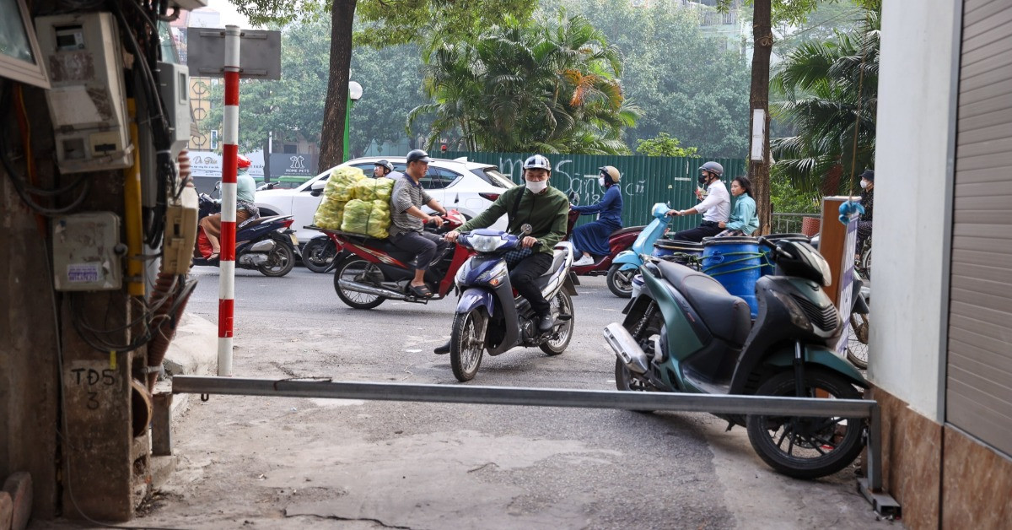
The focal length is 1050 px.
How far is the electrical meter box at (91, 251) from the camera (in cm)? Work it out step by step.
Edge pixels: (87, 212), (87, 291)
Real span ≈ 31.5 cm
Span in the image = 291 - 212 = 79 px
Distance = focal length · real span / span in the image = 1050 · 31.5 / 79 = 418.7 cm
